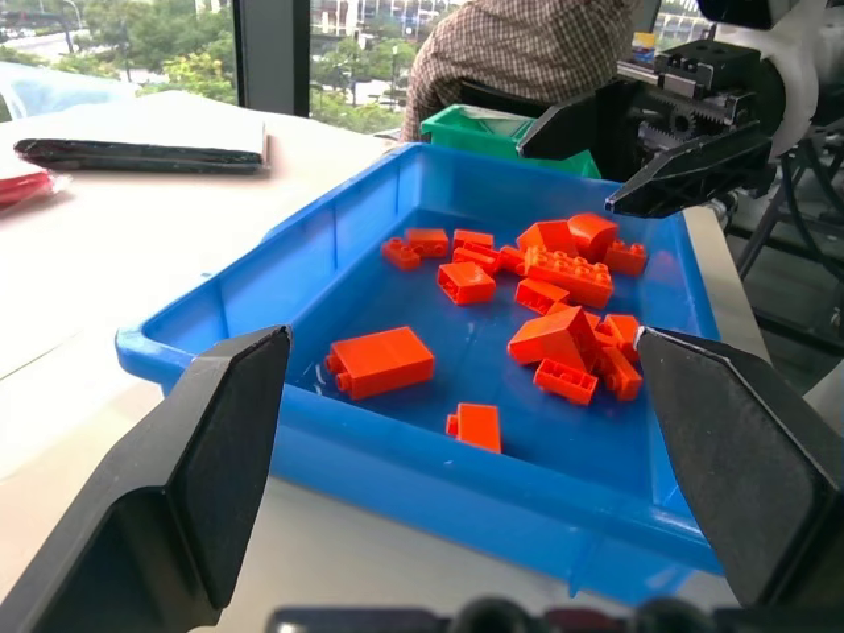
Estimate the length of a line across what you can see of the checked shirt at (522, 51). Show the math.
Physical span ≈ 35.8 cm
Endpoints: (409, 78), (634, 26)
Span in pixels = sqrt((634 - 409)^2 + (78 - 26)^2) = 231 px
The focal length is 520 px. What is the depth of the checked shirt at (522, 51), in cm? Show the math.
Distance from the camera = focal length * physical span / span in pixels = 520 * 35.8 / 231 = 80.6 cm
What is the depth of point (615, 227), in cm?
39.6
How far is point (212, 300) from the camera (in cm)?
22.0
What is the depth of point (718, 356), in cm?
7.8
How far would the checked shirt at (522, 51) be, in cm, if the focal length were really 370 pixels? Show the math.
Distance from the camera = focal length * physical span / span in pixels = 370 * 35.8 / 231 = 57.3 cm
